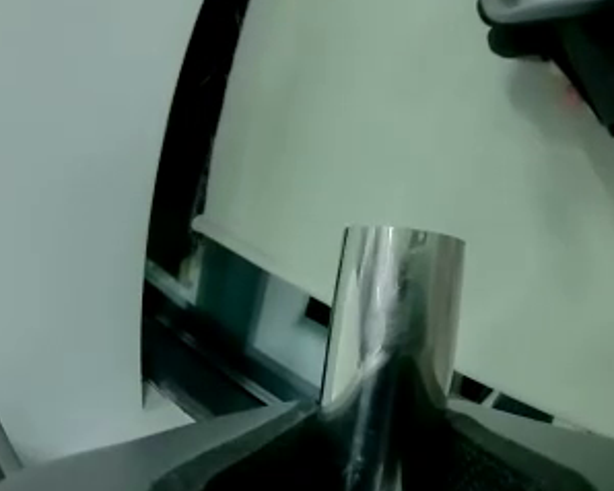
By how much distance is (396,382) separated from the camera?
0.221ft

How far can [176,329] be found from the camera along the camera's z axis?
0.61m

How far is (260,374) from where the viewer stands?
54.7 centimetres

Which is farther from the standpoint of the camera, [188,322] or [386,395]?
[188,322]

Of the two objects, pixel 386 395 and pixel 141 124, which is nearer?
pixel 386 395

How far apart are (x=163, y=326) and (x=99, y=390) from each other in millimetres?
255

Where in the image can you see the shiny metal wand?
(392, 322)

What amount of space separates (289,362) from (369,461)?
531mm

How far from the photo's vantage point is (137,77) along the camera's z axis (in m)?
0.27

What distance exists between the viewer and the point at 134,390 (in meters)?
0.40

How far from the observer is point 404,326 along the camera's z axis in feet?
0.22

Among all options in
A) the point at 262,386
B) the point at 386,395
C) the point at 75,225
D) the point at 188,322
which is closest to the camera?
the point at 386,395

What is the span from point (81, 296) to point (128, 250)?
71mm

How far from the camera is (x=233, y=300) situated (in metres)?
0.60

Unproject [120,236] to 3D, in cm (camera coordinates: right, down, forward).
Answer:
(-20.5, -1.0, 32.6)

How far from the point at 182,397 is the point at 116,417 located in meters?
0.12

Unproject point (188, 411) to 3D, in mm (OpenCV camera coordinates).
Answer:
(-201, 268, 470)

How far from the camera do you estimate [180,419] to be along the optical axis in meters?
0.46
